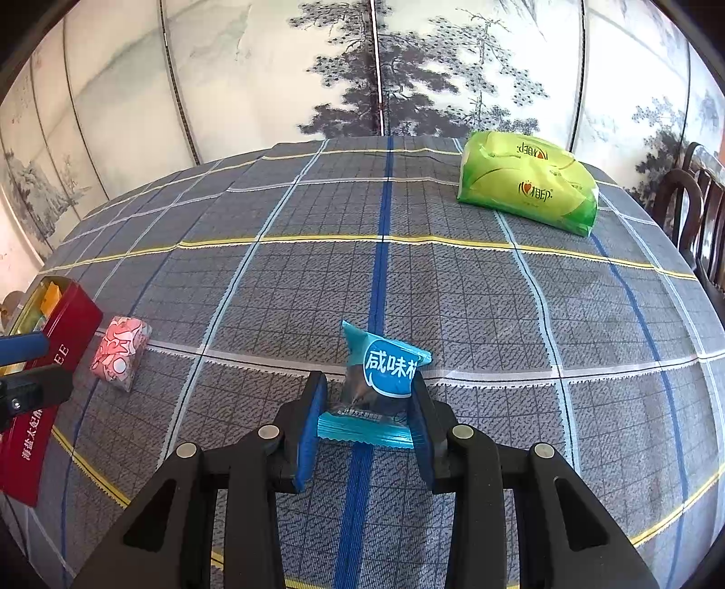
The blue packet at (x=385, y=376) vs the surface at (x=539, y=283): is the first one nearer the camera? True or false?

True

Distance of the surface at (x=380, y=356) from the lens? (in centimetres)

10.7 centimetres

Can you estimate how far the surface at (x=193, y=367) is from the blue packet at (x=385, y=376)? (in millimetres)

118 millimetres

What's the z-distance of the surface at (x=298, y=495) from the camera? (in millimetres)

97 millimetres

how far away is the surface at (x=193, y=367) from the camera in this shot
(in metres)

0.142 metres

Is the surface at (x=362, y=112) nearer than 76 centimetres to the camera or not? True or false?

True

